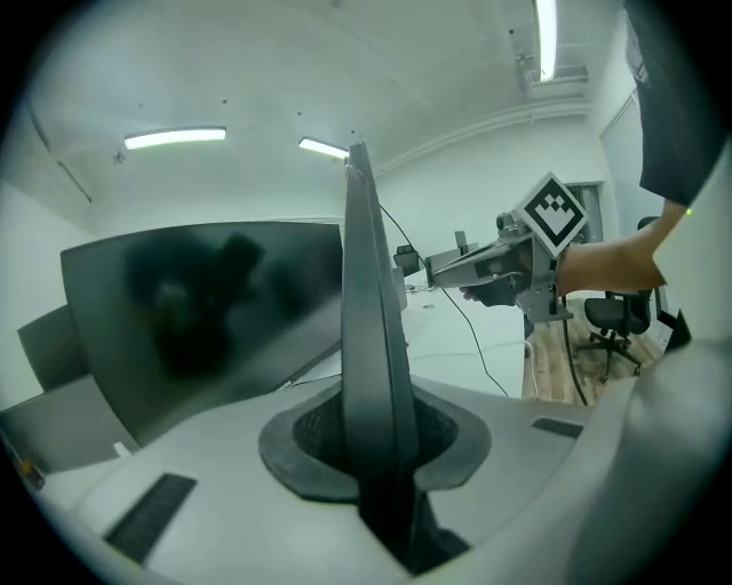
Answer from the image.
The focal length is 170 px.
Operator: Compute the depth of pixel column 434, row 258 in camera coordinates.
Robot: 123.1cm
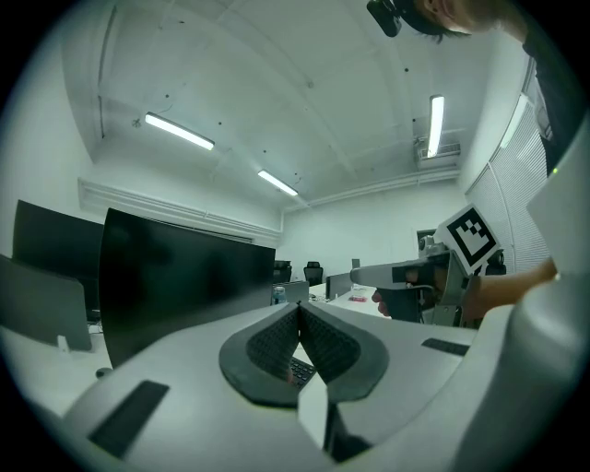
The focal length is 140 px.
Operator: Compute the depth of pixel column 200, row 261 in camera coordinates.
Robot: 33.2cm
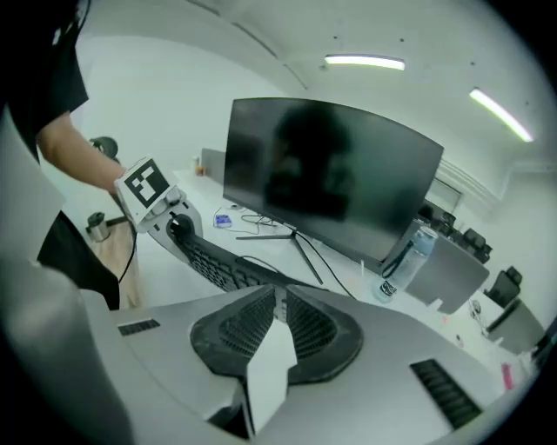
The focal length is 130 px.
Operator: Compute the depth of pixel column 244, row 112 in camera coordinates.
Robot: 33.1cm
